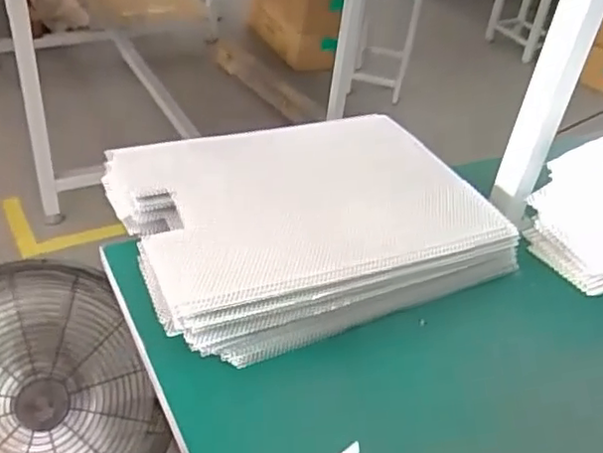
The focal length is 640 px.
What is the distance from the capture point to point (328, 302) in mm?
555

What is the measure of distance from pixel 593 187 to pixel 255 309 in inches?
15.54

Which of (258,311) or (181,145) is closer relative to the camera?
(258,311)

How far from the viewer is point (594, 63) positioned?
2520mm

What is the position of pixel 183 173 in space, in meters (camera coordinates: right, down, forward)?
(-0.133, -0.060, 0.720)

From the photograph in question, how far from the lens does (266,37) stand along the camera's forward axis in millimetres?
2668

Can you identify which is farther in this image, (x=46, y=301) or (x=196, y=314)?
(x=46, y=301)

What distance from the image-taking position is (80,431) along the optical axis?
3.372 ft

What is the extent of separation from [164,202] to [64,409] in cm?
55.9

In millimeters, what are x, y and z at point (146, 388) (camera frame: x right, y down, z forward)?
(-258, 270, 1065)

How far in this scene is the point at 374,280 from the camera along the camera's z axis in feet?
1.859

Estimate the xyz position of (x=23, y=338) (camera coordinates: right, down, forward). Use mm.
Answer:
(-456, 183, 1046)

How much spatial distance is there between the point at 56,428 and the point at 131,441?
0.124 metres

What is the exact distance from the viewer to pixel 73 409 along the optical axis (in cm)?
102.3

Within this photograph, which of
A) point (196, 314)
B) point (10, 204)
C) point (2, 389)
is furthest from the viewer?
point (10, 204)

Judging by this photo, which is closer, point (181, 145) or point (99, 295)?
point (181, 145)

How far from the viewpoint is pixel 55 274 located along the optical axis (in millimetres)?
1071

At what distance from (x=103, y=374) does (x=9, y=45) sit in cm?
174.7

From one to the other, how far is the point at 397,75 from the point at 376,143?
76.75 inches

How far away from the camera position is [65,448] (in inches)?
40.13

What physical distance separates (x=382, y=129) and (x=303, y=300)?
0.914ft

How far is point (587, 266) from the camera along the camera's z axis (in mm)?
685

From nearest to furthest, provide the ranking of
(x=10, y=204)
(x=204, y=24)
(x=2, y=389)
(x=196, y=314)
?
(x=196, y=314) < (x=2, y=389) < (x=10, y=204) < (x=204, y=24)
